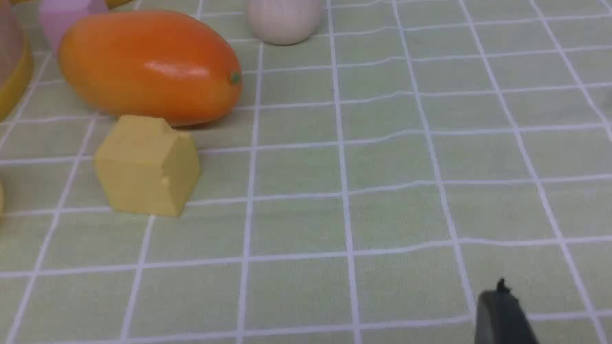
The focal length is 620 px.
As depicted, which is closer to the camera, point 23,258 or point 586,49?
point 23,258

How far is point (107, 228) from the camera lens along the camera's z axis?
1.022ft

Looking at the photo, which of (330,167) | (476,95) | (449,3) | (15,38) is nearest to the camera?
(330,167)

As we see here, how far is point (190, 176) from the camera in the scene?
32.1 centimetres

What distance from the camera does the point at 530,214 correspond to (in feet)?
0.966

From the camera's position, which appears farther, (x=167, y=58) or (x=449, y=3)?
(x=449, y=3)

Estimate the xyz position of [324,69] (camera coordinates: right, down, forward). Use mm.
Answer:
(12, -66, 402)

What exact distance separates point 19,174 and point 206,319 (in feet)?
0.505

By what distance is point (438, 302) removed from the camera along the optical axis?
0.262 metres

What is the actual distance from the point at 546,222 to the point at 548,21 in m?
0.186

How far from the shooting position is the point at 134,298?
0.278 m

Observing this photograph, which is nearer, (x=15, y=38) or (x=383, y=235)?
(x=383, y=235)

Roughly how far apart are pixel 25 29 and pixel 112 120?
0.495ft

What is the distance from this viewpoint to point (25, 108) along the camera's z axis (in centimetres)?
39.5

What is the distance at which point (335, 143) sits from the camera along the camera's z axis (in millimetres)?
346

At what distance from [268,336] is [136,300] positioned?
0.206ft

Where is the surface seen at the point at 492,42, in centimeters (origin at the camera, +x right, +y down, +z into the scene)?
(12.1, -8.4, 40.7)

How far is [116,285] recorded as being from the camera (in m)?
0.284

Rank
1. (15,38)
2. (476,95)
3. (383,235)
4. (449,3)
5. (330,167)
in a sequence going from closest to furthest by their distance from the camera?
(383,235) < (330,167) < (476,95) < (15,38) < (449,3)

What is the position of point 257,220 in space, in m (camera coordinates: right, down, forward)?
(-0.024, 0.024, 0.307)

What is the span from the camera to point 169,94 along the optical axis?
13.16 inches

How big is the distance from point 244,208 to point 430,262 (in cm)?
9.6

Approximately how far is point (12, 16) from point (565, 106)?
34.3 cm
